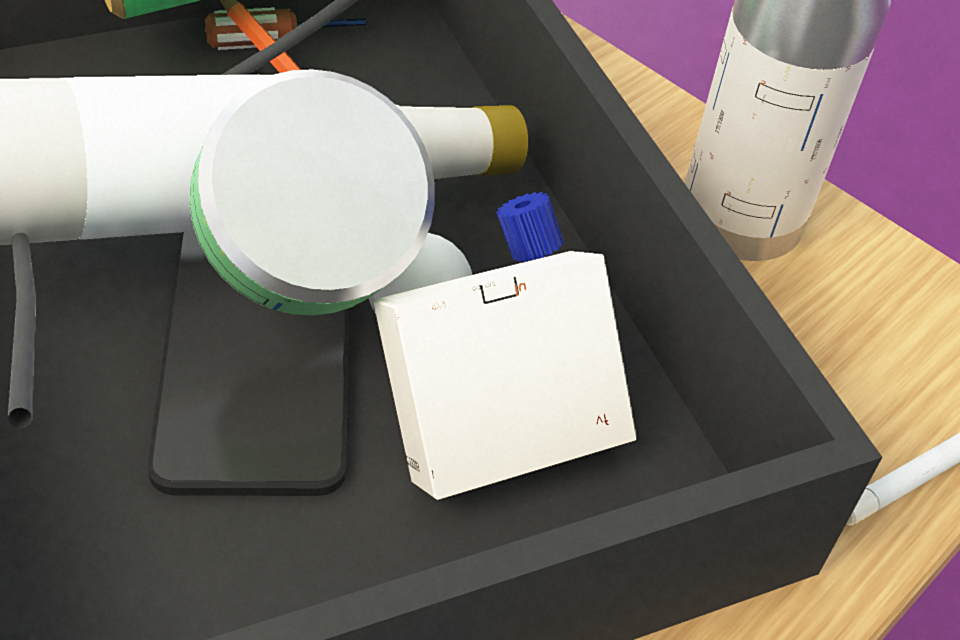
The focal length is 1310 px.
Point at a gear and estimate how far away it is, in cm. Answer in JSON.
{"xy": [530, 227], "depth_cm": 49.6}
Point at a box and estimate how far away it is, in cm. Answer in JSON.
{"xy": [506, 371], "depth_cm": 46.9}
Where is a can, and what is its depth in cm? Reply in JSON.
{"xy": [311, 192], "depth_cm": 45.7}
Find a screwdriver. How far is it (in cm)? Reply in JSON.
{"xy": [269, 18], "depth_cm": 64.3}
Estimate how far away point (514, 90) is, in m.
0.616
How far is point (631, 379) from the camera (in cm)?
53.3
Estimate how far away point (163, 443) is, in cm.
48.3
